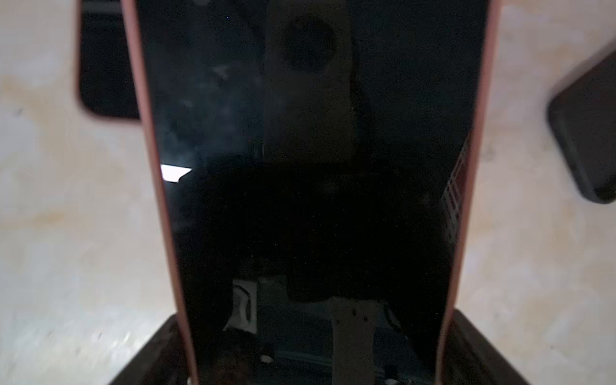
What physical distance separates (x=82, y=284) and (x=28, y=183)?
5.3 centimetres

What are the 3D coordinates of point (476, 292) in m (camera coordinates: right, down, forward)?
(0.105, 0.057, 0.206)

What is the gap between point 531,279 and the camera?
0.211 meters

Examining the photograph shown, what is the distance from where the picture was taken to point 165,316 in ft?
0.588

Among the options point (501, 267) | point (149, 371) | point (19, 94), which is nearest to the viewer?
point (149, 371)

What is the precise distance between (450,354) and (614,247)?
8.36 inches

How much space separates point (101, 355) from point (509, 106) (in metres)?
0.262

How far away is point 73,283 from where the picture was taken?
0.169 metres

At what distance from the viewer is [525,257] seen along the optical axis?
0.680 feet

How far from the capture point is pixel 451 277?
0.285ft

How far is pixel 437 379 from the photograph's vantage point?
97 mm

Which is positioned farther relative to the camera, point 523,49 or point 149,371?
point 523,49

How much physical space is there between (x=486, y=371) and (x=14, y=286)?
205 millimetres

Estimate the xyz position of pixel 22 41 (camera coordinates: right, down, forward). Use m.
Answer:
(-0.133, -0.067, 0.146)

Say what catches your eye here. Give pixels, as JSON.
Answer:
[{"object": "held phone", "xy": [311, 125]}]

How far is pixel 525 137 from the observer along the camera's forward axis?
0.194 metres

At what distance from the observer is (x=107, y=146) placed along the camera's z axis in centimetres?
16.0

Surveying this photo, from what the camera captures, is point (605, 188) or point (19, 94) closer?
point (19, 94)
